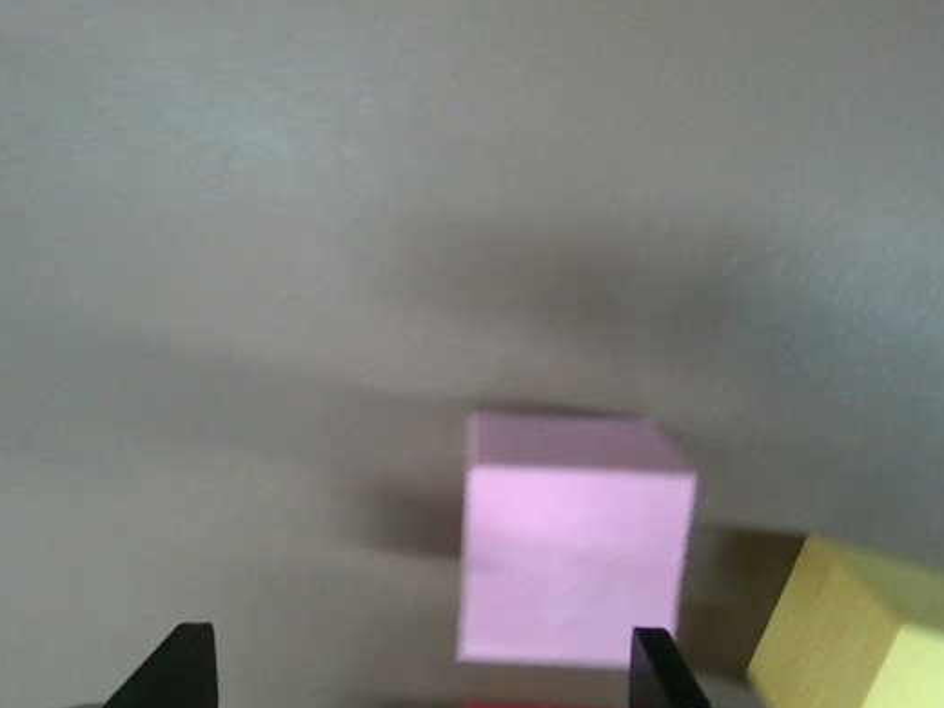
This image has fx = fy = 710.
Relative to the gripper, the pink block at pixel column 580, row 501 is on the right.
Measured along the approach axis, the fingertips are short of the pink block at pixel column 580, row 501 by 3 centimeters.
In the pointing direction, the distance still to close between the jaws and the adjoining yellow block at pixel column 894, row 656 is 4 centimeters.
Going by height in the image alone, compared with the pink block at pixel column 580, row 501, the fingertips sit lower.
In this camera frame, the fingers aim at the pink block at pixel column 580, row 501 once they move up.
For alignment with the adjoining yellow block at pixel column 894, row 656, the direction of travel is right.
